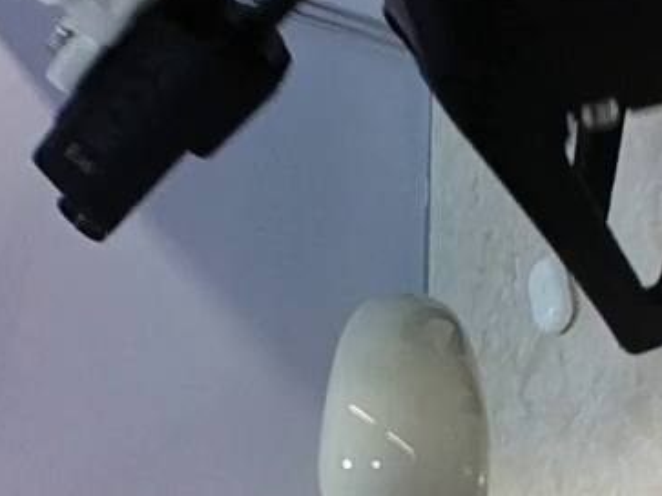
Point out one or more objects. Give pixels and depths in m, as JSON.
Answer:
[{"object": "white charging case", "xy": [400, 451], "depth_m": 0.075}]

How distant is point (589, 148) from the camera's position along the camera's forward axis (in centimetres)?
15.0

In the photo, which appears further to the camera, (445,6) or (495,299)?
(495,299)

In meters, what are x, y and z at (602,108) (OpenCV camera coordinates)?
(0.036, -0.019, 0.077)

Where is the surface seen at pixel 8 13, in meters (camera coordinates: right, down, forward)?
(-0.475, -0.334, 0.779)

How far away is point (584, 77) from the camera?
7.2 cm

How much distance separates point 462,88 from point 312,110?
824 millimetres

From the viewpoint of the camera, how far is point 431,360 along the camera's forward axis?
3.31 inches

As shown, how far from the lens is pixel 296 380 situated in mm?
706

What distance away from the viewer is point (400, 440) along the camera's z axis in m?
0.076

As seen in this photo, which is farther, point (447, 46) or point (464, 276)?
point (464, 276)

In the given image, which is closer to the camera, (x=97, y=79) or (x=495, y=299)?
(x=97, y=79)

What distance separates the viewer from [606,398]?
1.360 ft

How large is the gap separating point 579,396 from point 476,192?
0.310 meters

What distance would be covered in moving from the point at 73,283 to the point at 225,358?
193mm

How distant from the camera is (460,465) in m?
0.076

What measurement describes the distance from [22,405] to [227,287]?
0.274 metres

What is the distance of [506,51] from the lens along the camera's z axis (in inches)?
2.77
